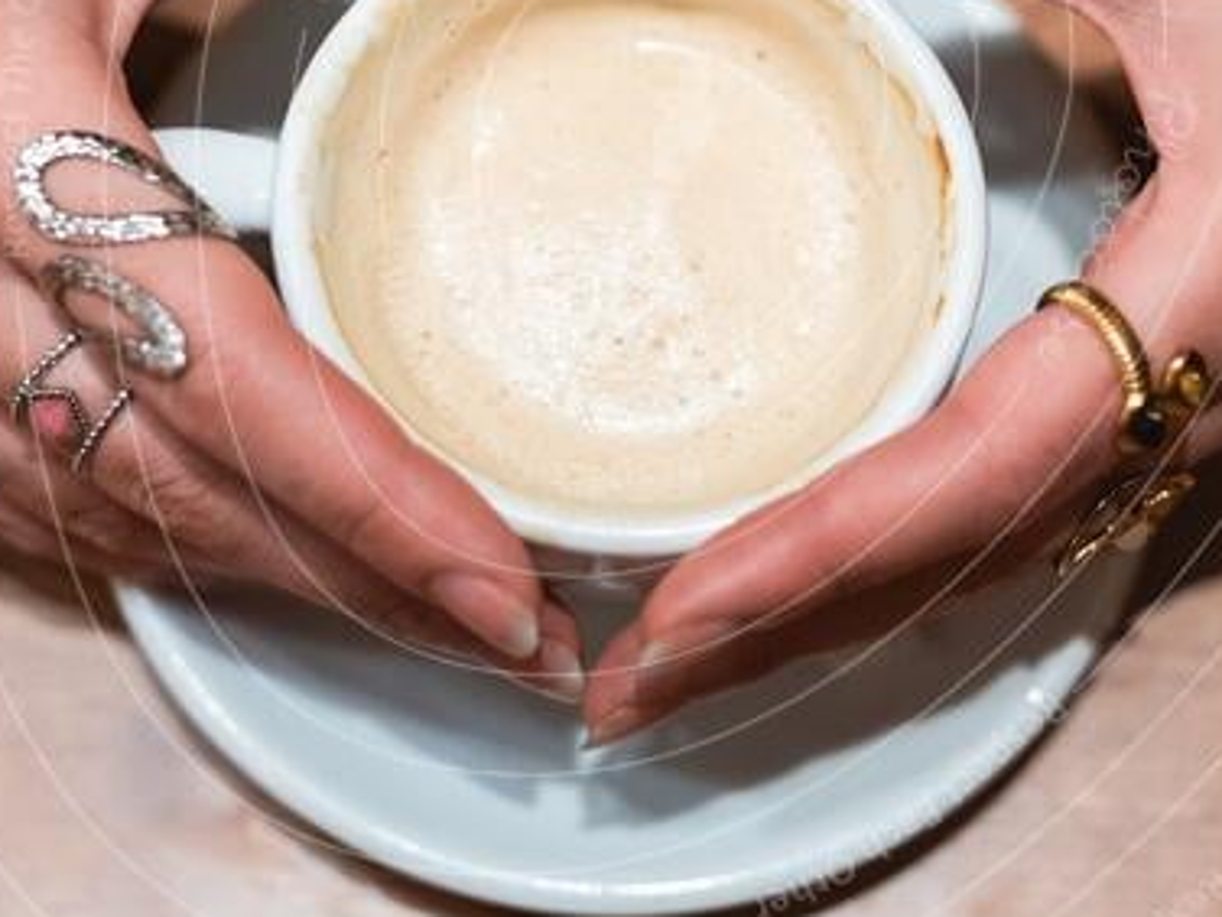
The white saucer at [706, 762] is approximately 140 millimetres in width.
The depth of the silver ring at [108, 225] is 428 millimetres.
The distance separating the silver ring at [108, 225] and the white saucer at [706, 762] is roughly 108 millimetres.
